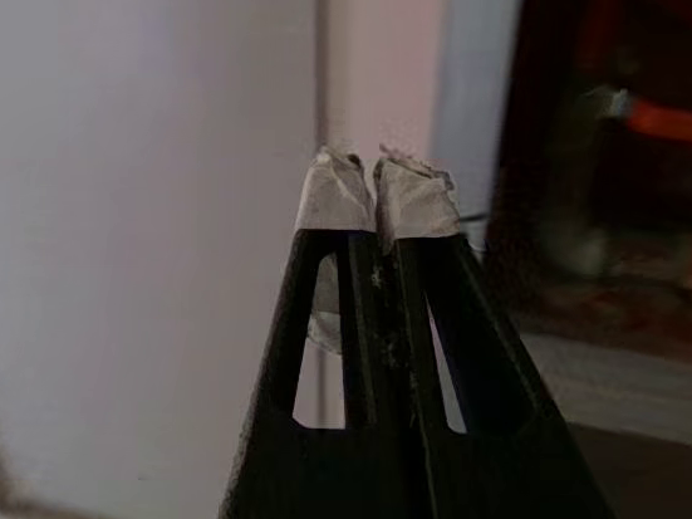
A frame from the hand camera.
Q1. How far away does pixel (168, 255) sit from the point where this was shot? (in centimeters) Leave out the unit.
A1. 85.1

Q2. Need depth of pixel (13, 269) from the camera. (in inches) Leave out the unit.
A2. 36.2

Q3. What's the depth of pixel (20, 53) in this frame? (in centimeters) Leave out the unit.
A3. 72.5

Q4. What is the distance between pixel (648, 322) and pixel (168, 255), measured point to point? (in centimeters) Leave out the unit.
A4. 49.4

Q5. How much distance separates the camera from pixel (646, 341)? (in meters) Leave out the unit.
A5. 0.535

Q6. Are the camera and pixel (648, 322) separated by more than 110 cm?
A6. no

